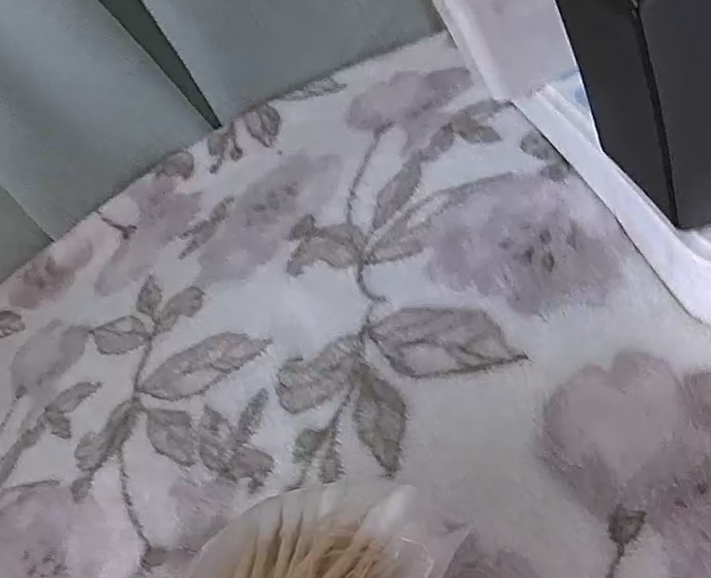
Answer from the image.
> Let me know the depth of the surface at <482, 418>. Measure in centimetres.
about 16.8 centimetres
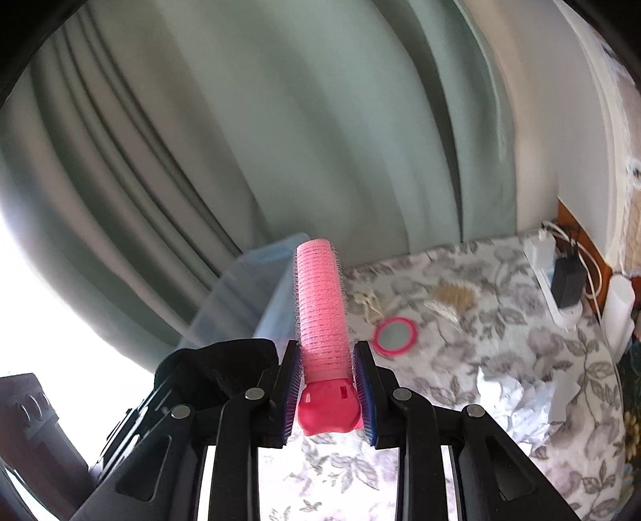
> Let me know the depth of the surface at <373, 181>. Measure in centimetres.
about 39.3 centimetres
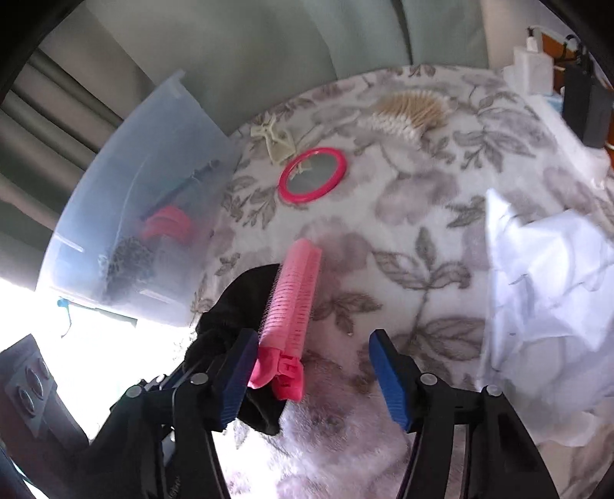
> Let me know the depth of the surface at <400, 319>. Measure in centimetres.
about 13.1 centimetres
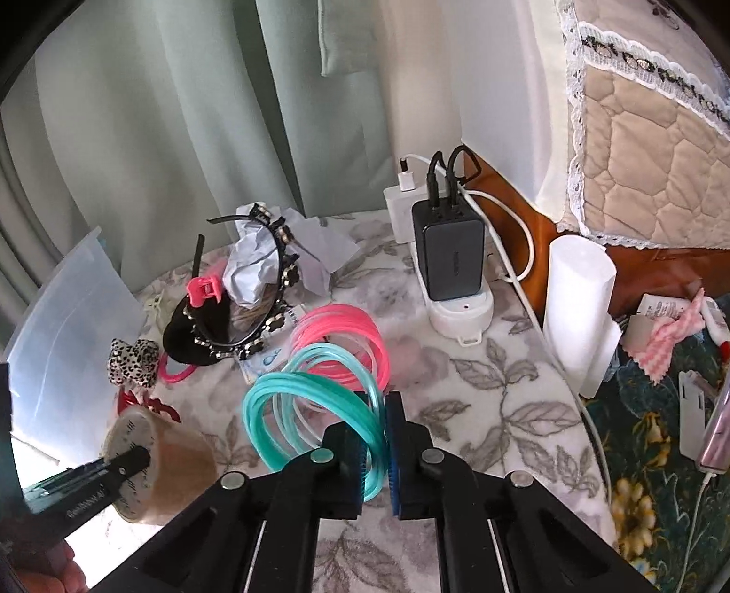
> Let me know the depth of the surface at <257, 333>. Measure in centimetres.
about 21.0 centimetres
